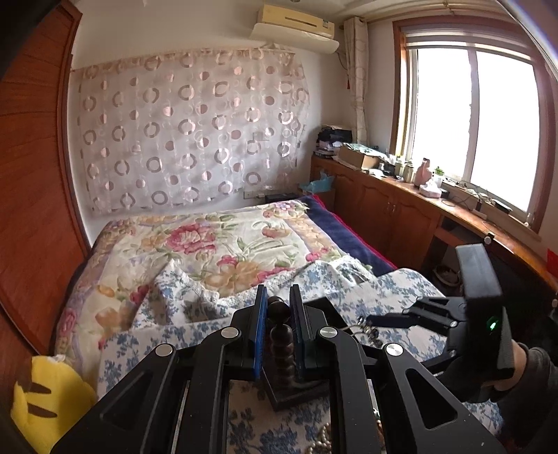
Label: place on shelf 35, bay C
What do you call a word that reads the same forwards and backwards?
A word that reads the same in both directions is called a palindrome.
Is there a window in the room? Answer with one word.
Yes
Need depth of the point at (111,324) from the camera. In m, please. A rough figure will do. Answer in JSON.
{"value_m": 0.5}
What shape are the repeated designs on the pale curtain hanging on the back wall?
Round, ring-like circles
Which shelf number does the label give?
The label gives shelf 35.
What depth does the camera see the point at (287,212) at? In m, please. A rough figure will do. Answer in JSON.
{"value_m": 1.4}
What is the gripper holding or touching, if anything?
The gripper seems to be at a dark open container with a dark, beaded-looking object in it, but it isn't clear whether it is gripping anything.
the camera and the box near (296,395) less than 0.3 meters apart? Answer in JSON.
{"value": true}
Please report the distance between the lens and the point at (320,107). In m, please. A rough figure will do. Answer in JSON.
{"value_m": 2.0}
